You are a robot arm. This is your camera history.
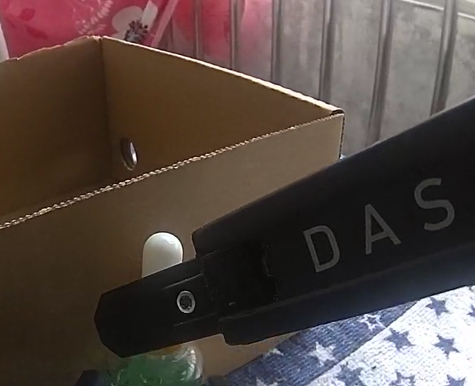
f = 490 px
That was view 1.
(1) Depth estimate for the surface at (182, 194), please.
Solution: approx. 13.4cm
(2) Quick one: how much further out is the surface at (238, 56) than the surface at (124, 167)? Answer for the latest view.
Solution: approx. 88.4cm
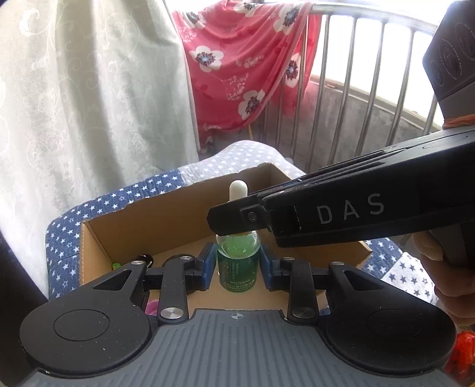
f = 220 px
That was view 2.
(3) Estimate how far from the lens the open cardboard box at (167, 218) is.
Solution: approx. 30.3cm
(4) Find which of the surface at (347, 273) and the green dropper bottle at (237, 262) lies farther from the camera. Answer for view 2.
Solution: the green dropper bottle at (237, 262)
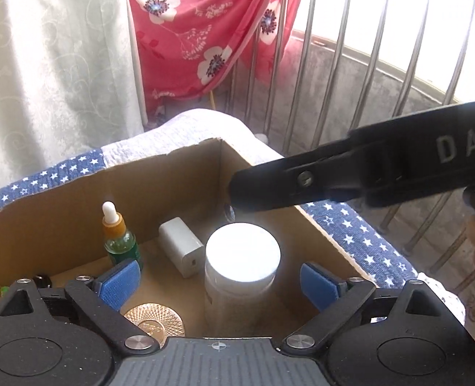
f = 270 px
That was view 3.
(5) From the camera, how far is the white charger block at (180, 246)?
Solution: approx. 25.5cm
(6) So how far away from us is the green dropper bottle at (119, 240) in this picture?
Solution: approx. 21.4cm
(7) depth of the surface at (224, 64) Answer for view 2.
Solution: approx. 106.5cm
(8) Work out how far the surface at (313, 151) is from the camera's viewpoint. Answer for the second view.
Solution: approx. 117.2cm
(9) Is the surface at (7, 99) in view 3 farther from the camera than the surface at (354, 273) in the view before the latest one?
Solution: yep
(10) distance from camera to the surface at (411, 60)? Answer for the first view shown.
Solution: approx. 91.0cm
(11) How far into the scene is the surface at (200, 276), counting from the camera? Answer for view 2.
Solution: approx. 10.0cm
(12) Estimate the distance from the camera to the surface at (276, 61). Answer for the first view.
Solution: approx. 115.1cm
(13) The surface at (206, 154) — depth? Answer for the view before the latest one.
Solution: approx. 138.6cm
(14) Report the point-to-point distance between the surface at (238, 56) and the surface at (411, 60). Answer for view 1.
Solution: approx. 46.9cm
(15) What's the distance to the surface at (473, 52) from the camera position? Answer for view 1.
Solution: approx. 81.2cm
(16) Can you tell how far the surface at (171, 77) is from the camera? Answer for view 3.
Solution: approx. 114.0cm
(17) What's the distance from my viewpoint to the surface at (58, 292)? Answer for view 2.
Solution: approx. 24.5cm
